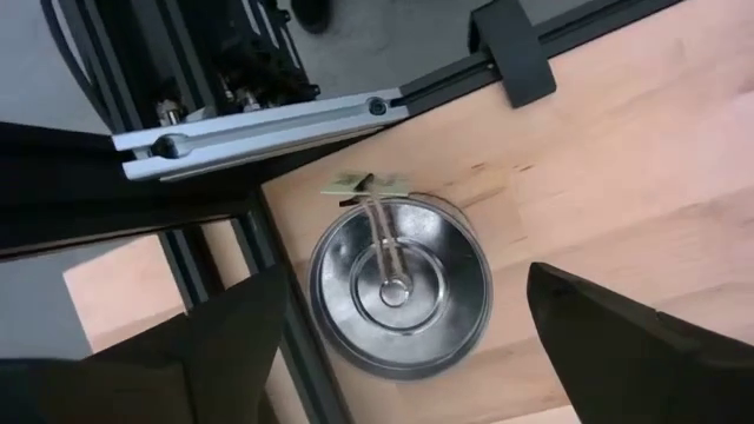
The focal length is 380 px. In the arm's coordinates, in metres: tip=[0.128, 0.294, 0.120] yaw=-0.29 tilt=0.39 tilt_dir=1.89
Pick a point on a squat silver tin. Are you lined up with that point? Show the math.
Squat silver tin: pixel (401, 283)
Going straight down, the gripper lands at: (426, 256)
Gap right in the picture: about -0.010 m
Gap up in the picture: about -0.010 m
Picture right, in the arm's axes = (cos(yaw), sin(yaw)) = (cos(-0.29), sin(-0.29)) = (0.958, -0.286)
Picture up, in the arm's axes = (-sin(yaw), cos(yaw)) = (0.286, 0.958)
Move = gap right * picture right + gap up * picture up = -0.010 * (0.958, -0.286) + (-0.010) * (0.286, 0.958) = (-0.012, -0.007) m
Goal = tip + move = (0.128, 0.294) + (-0.012, -0.007) = (0.116, 0.287) m
Length of the move = sqrt((-0.012)^2 + (-0.007)^2) = 0.014 m
Lined up (within 0.02 m)? 0.014 < 0.02, so yes
